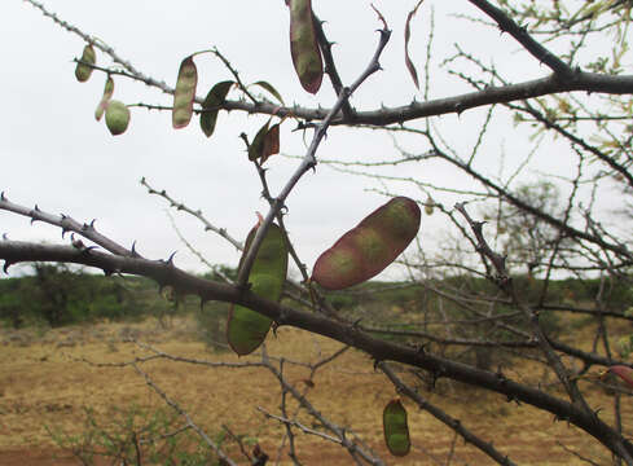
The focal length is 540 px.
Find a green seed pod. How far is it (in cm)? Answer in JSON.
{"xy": [262, 286], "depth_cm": 19.9}
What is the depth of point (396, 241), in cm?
20.9
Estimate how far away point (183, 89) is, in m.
0.258
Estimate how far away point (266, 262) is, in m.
0.202
